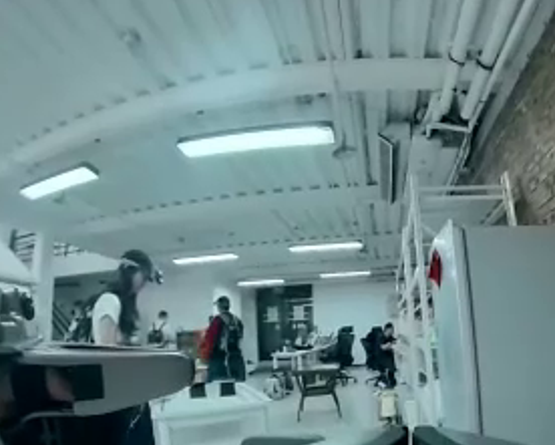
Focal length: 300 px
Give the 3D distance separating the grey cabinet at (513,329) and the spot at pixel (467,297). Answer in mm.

Around 215 millimeters.

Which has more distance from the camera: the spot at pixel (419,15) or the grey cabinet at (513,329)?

The spot at pixel (419,15).

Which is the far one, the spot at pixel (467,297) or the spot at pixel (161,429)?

The spot at pixel (161,429).

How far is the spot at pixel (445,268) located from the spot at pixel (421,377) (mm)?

Around 1559 millimeters.

